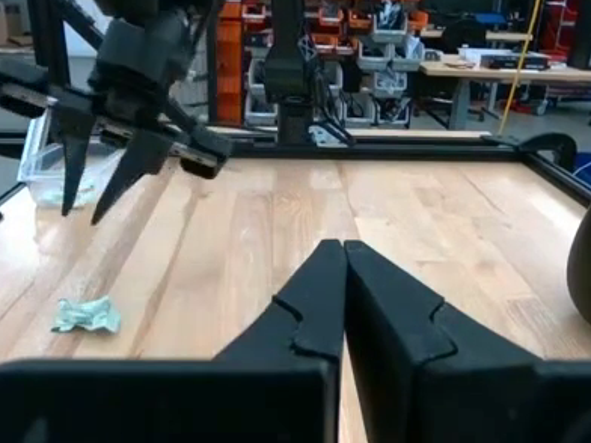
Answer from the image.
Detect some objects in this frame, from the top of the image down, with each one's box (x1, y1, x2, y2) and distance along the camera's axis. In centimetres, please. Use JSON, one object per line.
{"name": "orange storage bin", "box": [348, 9, 372, 30], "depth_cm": 217.8}
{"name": "crumpled paper", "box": [51, 295, 121, 333], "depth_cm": 38.3}

